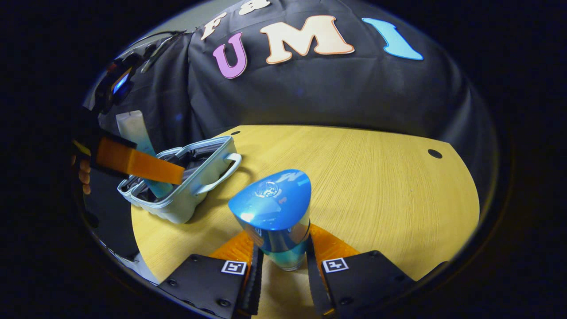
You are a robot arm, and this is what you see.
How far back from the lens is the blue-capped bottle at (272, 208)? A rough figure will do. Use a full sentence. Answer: The blue-capped bottle at (272, 208) is at a depth of 7 centimetres.
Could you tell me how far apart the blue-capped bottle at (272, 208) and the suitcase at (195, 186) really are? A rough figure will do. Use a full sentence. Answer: The segment joining the blue-capped bottle at (272, 208) and the suitcase at (195, 186) has a length of 25 centimetres.
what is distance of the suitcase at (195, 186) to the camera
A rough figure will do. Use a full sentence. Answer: From the viewpoint of this photo, the suitcase at (195, 186) is 24 centimetres away.
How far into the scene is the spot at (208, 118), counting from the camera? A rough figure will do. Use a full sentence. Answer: The spot at (208, 118) sits 96 centimetres from the camera.
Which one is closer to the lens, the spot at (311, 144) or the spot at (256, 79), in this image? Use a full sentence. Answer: Of the spot at (311, 144) and the spot at (256, 79), the lower depth value goes to the spot at (311, 144).
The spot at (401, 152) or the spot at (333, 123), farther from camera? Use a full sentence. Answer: Measured from the camera, the farther of the spot at (401, 152) and the spot at (333, 123) is the spot at (333, 123).
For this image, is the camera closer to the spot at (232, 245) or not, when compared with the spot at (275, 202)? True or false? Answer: False.
